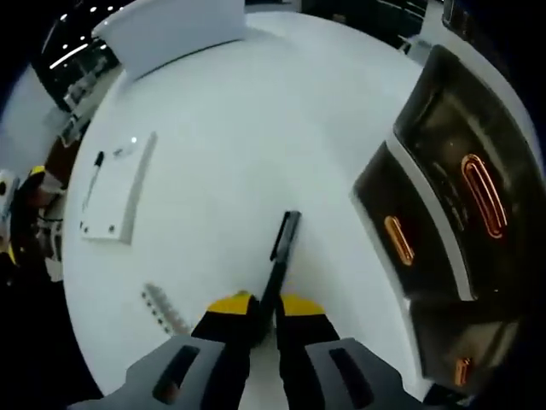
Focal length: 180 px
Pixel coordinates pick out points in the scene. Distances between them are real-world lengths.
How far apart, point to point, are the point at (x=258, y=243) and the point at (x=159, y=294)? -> Estimated: 96 mm.
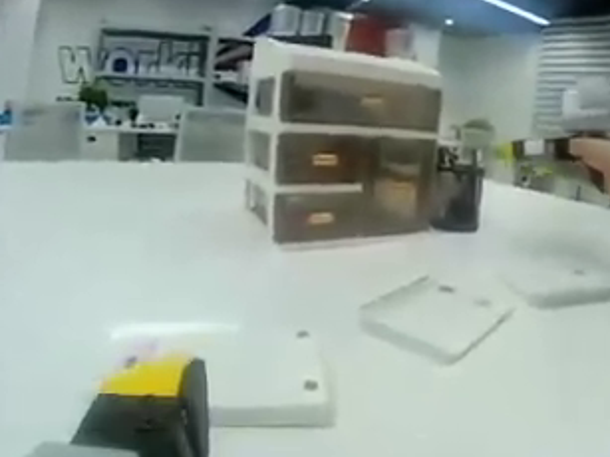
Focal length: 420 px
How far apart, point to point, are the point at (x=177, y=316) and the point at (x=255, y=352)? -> Estimated: 97 mm.
